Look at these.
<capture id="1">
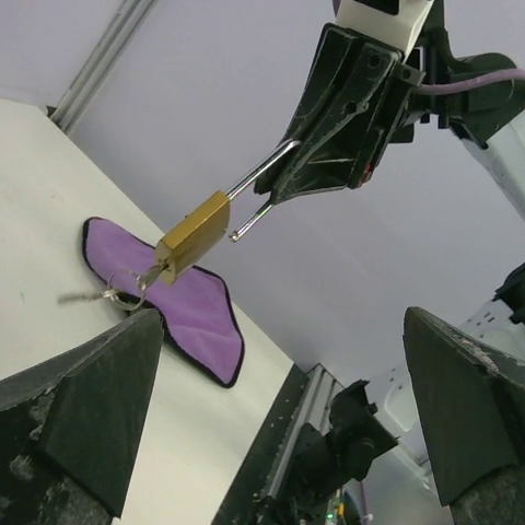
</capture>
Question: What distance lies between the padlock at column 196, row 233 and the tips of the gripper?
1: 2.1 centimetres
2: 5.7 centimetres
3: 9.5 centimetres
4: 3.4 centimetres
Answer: 3: 9.5 centimetres

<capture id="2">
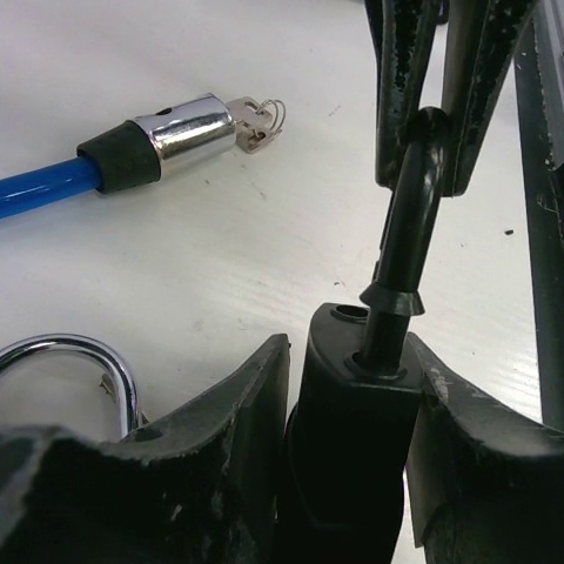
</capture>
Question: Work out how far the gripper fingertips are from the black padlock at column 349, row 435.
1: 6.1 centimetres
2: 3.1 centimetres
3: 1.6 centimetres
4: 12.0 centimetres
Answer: 1: 6.1 centimetres

